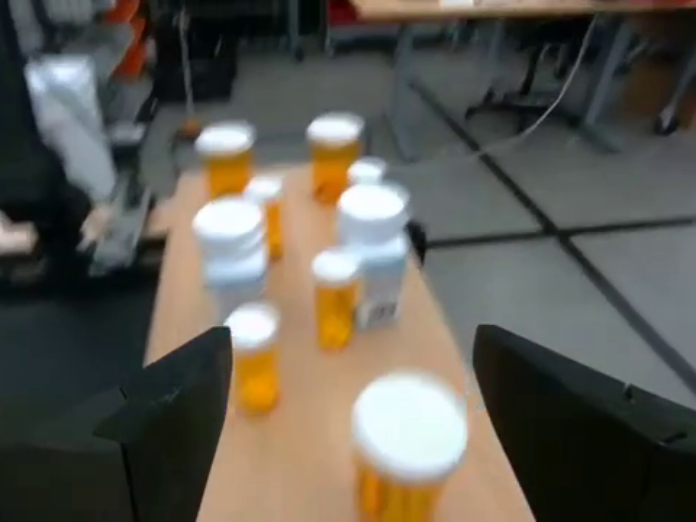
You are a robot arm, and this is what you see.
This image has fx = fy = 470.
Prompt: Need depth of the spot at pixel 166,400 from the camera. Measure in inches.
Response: It's 2.6 in away.

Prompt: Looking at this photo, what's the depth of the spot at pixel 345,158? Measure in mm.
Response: Somewhere near 396 mm.

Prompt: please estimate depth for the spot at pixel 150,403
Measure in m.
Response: Looks like 0.065 m.

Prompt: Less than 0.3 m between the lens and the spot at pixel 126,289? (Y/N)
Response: N

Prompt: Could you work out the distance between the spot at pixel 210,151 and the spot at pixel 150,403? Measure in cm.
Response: About 34.1 cm, straight-line.

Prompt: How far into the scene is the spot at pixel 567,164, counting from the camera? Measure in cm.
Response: Around 263.1 cm.

